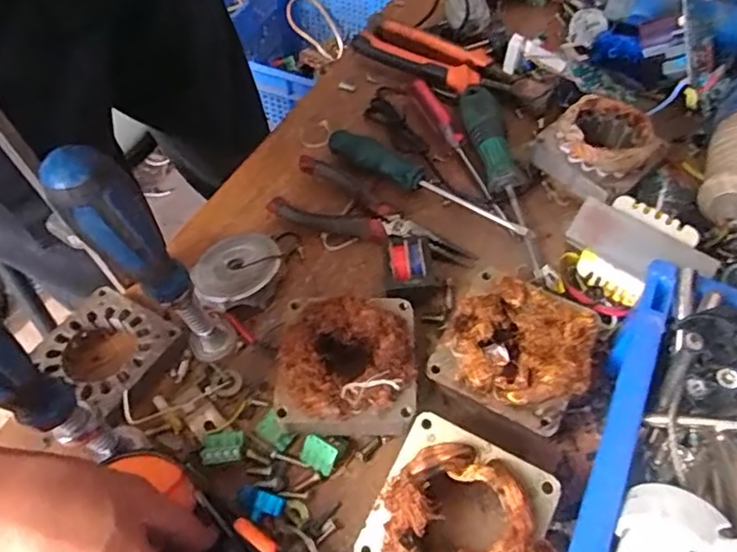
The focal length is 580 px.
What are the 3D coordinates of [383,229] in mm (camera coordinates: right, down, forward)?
(12, -36, 431)

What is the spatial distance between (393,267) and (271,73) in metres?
0.772

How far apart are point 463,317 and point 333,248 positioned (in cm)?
13.0

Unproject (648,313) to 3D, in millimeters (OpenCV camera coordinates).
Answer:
(153, 20, 313)

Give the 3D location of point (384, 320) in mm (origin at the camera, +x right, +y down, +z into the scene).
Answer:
(11, 26, 357)

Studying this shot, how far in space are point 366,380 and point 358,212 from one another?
156 mm

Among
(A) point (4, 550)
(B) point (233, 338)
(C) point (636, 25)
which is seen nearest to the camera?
(A) point (4, 550)

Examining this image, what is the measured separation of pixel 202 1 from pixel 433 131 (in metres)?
0.331

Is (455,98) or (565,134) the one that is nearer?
(565,134)

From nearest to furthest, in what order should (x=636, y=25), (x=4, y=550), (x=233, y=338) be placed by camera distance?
(x=4, y=550) → (x=233, y=338) → (x=636, y=25)

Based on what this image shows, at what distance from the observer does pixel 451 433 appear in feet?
1.059

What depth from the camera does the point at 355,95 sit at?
521mm

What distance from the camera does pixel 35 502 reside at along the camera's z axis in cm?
24.2

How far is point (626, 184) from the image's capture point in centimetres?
42.1

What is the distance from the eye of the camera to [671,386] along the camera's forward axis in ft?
0.965

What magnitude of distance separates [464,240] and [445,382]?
5.36 inches

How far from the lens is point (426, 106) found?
495 mm

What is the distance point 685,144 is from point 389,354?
332mm

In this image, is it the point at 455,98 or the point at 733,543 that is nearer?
the point at 733,543

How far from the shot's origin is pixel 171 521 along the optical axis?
290mm

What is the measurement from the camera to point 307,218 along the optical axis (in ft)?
1.425

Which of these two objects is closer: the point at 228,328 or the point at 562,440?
the point at 562,440

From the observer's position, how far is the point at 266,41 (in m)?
1.414
